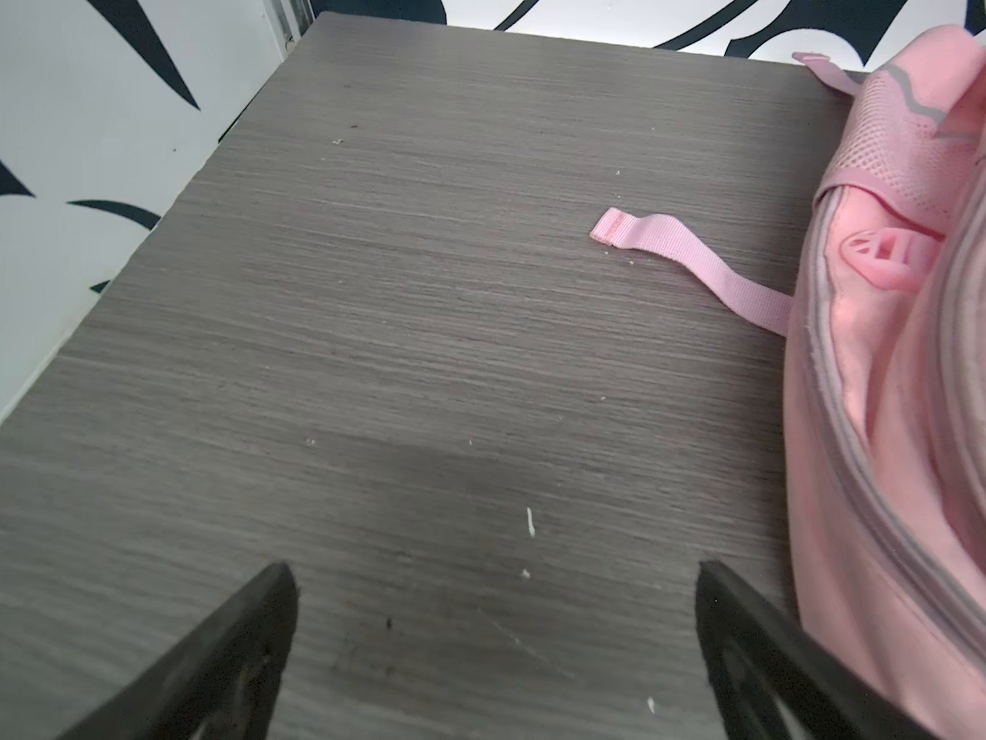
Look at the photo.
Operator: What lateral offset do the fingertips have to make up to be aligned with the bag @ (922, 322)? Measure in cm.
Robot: 15.7 centimeters right
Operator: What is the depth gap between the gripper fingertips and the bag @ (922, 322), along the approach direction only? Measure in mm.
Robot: 75 millimeters
